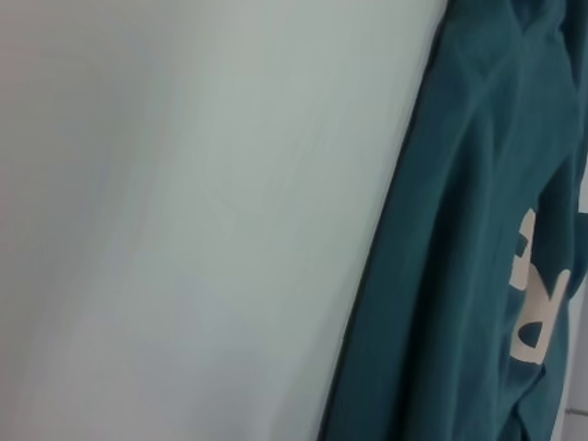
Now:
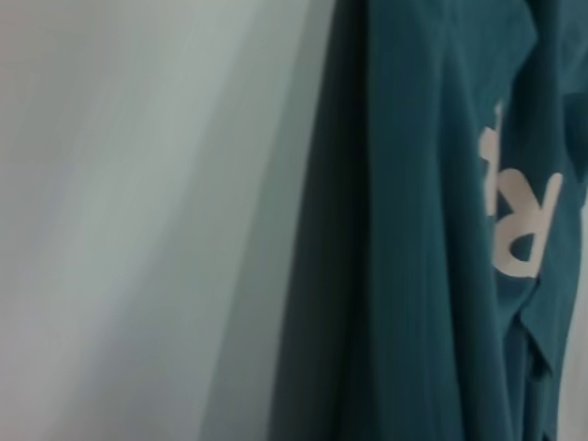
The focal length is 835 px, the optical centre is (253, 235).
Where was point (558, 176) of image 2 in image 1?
[567, 272]
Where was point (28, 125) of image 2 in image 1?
[274, 61]
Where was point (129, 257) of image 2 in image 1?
[306, 210]
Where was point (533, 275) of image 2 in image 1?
[539, 362]
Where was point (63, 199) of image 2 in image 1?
[281, 136]
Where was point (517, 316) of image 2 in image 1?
[516, 406]
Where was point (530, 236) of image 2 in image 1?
[539, 325]
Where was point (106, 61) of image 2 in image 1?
[321, 31]
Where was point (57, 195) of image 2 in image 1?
[278, 130]
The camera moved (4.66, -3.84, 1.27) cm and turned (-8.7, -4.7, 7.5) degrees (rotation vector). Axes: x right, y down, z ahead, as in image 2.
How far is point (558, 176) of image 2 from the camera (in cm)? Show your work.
In image 1: (567, 272)
Lens distortion: small
With the camera's turn undone = (567, 272) rotated by (8.7, 4.7, -7.5) degrees = (645, 96)
Disparity in x = 645 − 558 = 87 px
Pixels from centre = 645 − 253 = 392 px
Depth = (focal length × move right − pixels from centre × move ahead) ÷ disparity = (835 × 4.66 − 392 × 1.27) ÷ 87 = (3891.1 − 497.84) ÷ 87 = 3393.26 ÷ 87 = 39.0 cm
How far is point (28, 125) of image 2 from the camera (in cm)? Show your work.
In image 1: (274, 61)
Lens distortion: small
With the camera's turn undone = (274, 61) rotated by (8.7, 4.7, -7.5) degrees = (313, -83)
Disparity in x = 313 − 28 = 285 px
Pixels from centre = 313 − 253 = 60 px
Depth = (focal length × move right − pixels from centre × move ahead) ÷ disparity = (835 × 4.66 − 60 × 1.27) ÷ 285 = (3891.1 − 76.2) ÷ 285 = 3814.9 ÷ 285 = 13.4 cm
